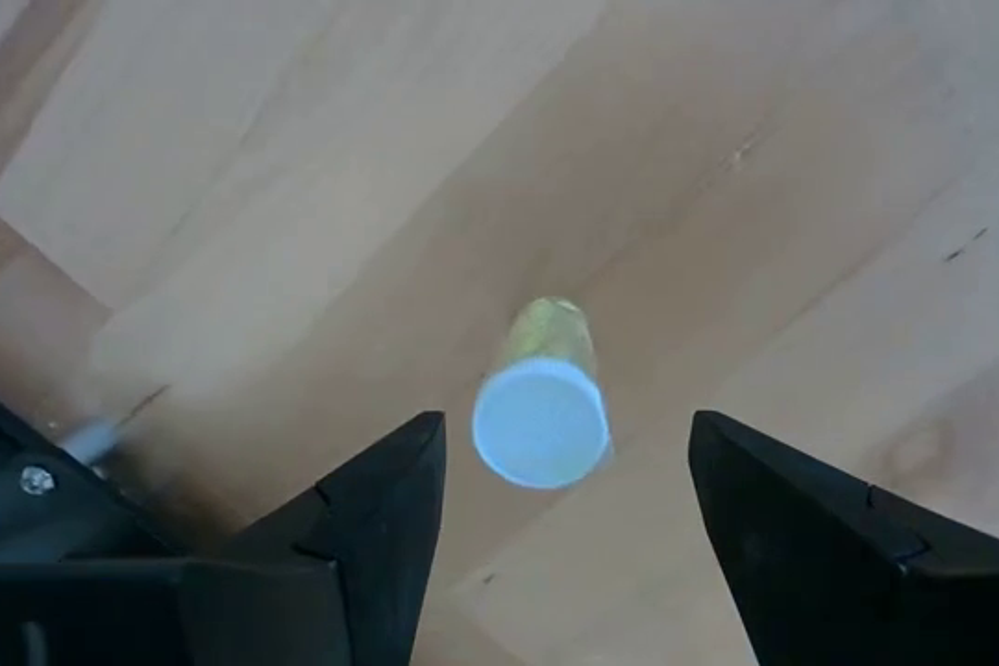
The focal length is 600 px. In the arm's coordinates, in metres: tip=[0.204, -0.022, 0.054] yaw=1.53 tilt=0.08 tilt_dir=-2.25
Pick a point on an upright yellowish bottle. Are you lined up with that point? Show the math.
Upright yellowish bottle: at (542, 409)
Spot straight below the gripper: (565, 420)
Gap right in the picture ≈ -0.004 m
Gap up in the picture ≈ 0.002 m
Picture right, in the arm's axes = (cos(yaw), sin(yaw)) = (cos(1.53), sin(1.53)) = (0.041, 0.999)
Picture up, in the arm's axes = (-sin(yaw), cos(yaw)) = (-0.999, 0.041)
Move = gap right × picture right + gap up × picture up = -0.004 × (0.041, 0.999) + 0.002 × (-0.999, 0.041) = (-0.002, -0.004) m
Target = tip + move = (0.204, -0.022) + (-0.002, -0.004) = (0.202, -0.026) m
Distance to move = √((-0.002)² + (-0.004)²) = 0.004 m
Lined up (within 0.02 m)? 0.004 < 0.02, so yes
